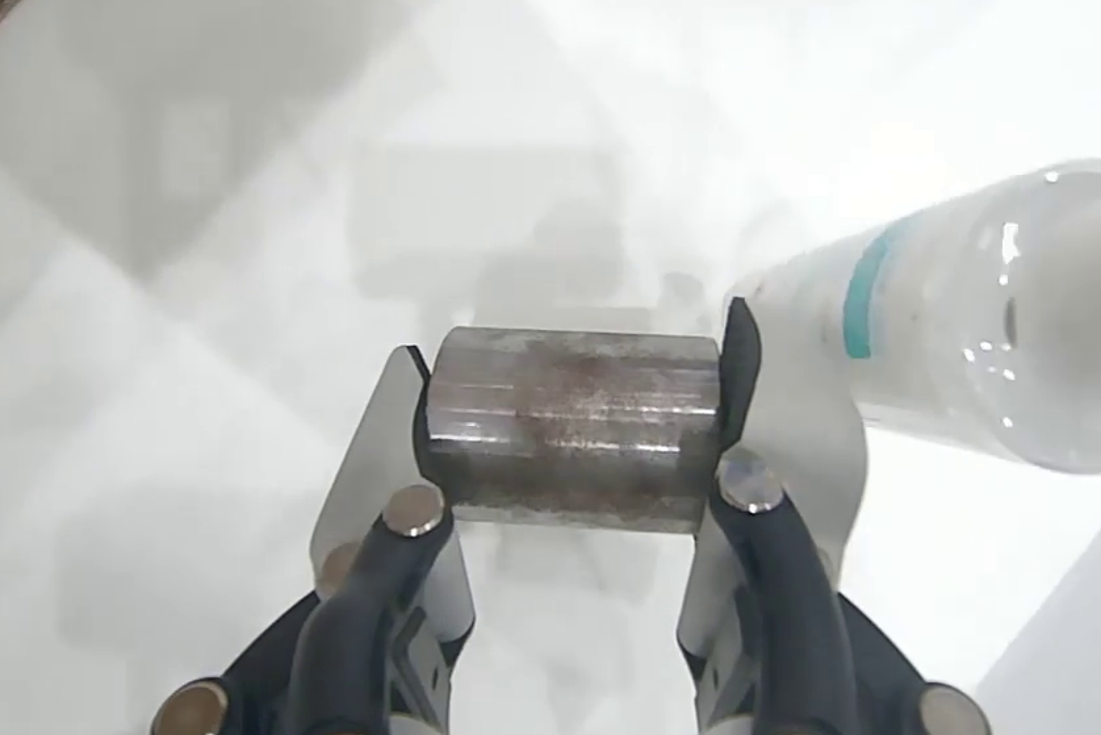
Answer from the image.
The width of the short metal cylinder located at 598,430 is 0.03 meters.
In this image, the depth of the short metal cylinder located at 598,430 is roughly 0.10 meters.
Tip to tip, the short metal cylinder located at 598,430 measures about 0.04 meters.
